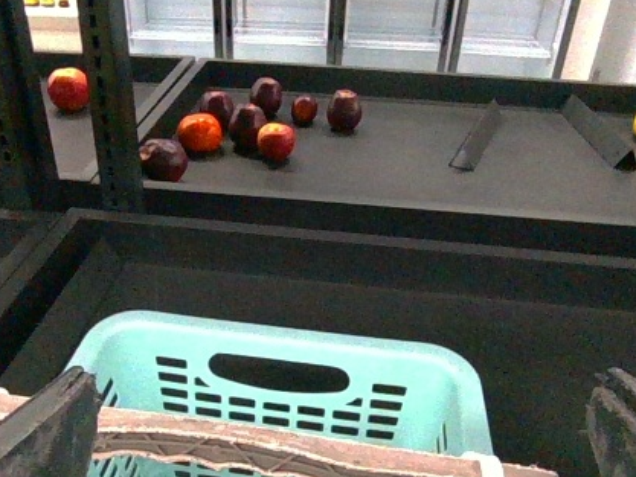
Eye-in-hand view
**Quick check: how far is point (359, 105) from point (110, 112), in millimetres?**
about 678 mm

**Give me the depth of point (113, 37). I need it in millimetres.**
about 718 mm

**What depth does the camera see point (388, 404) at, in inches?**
about 18.6 in

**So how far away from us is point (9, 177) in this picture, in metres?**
about 0.833 m

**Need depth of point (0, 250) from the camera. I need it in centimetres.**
about 85.7 cm

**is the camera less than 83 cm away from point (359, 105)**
no

